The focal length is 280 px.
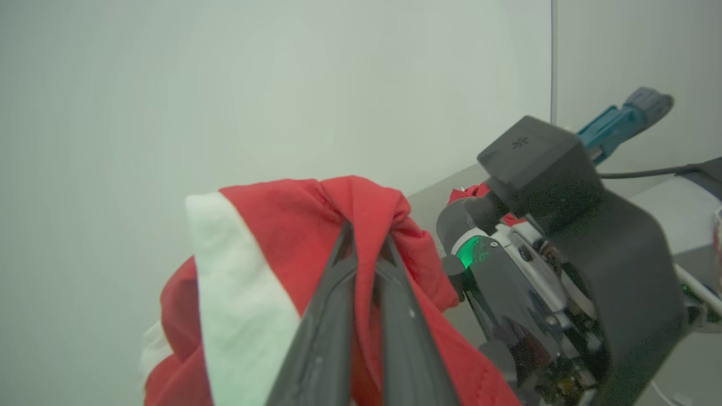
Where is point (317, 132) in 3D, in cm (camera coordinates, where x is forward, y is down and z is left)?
(66.2, -20.2, 10.8)

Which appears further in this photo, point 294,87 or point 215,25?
point 294,87

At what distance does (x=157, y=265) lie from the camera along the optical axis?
503 millimetres

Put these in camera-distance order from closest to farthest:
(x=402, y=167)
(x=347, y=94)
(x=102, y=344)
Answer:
(x=102, y=344) → (x=347, y=94) → (x=402, y=167)

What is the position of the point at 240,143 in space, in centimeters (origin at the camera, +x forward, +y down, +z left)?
(55.8, -14.8, 24.9)

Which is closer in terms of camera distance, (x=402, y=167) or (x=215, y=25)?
(x=215, y=25)

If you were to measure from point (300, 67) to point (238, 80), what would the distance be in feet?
0.467

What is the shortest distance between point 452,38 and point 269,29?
477mm

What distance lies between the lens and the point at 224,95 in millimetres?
518

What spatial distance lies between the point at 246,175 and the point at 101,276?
30.6 cm

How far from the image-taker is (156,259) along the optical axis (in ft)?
1.646

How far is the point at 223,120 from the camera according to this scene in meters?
0.528

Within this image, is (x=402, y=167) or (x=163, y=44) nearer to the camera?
(x=163, y=44)

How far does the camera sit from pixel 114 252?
458 millimetres

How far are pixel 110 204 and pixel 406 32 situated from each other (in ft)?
2.480

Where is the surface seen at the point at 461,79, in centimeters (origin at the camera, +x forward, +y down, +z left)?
(77.2, -38.7, -28.2)

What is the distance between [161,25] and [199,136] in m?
0.184

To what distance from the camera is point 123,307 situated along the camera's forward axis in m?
0.479

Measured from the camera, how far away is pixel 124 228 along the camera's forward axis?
0.461 m

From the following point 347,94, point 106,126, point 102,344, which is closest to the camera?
point 106,126

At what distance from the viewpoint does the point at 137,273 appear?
1.591ft

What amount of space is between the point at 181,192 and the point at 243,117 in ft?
0.622

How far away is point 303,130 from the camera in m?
0.638
